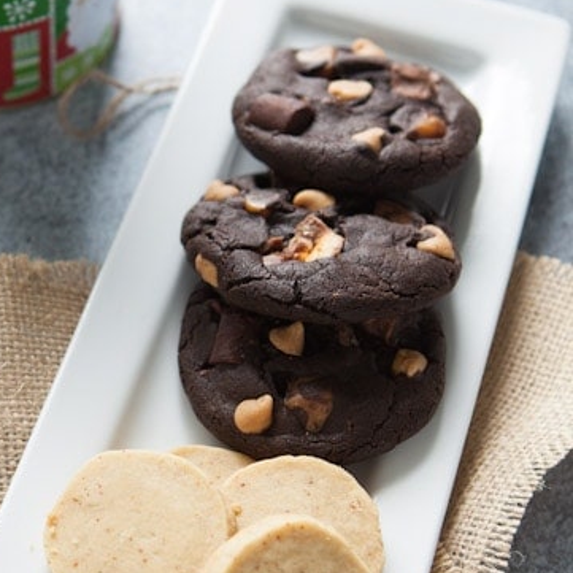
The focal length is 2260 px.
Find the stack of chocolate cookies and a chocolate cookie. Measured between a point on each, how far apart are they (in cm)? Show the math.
Stack of chocolate cookies: at (326, 257), depth ≈ 68.0 cm
Chocolate cookie: at (318, 249), depth ≈ 68.7 cm
Gap in the image plane ≈ 0.3 cm
Depth gap = 68.7 − 68.0 = 0.7 cm
Straight-line distance = √(gap in the image plane² + depth gap²) = √(0.3² + 0.7²) = 0.8 cm
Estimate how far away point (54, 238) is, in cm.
78.6
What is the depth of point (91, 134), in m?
0.809
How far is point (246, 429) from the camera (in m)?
0.684
